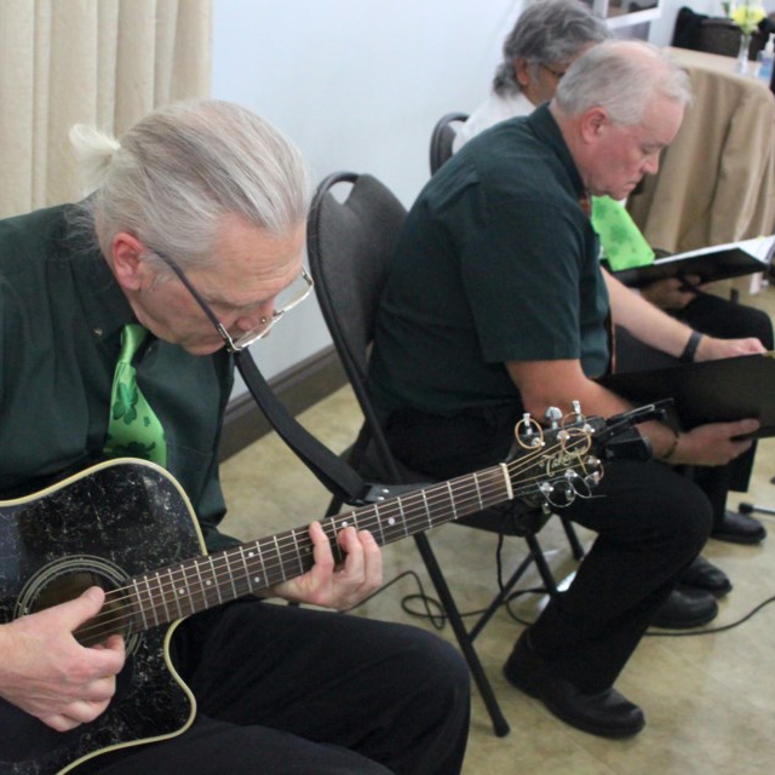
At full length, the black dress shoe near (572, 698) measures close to 0.9 feet.
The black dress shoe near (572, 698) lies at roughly 10.8 feet from the camera.
